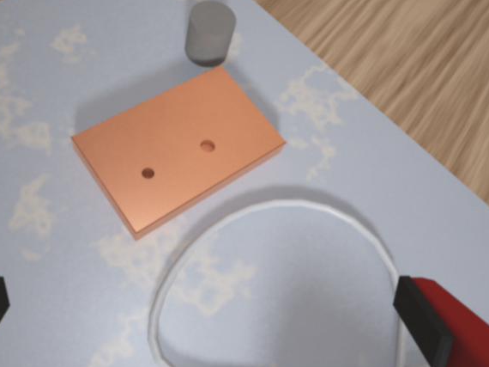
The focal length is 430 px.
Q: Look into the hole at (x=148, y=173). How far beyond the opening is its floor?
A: Roughly 0.9 cm
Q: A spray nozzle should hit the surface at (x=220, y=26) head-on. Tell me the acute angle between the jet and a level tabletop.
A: Roughly 90°
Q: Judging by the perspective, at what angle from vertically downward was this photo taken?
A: Roughly 29°
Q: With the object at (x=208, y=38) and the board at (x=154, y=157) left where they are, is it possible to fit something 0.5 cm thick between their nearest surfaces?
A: Yes
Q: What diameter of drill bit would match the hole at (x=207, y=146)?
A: Roughly 0.7 cm
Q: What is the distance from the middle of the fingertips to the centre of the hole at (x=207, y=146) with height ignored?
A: Roughly 8.7 cm
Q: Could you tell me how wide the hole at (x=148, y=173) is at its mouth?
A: Roughly 0.6 cm
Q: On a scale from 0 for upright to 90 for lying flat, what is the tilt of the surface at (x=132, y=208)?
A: Roughly 90°
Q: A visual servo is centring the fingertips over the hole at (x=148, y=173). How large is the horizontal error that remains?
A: Roughly 7.0 cm
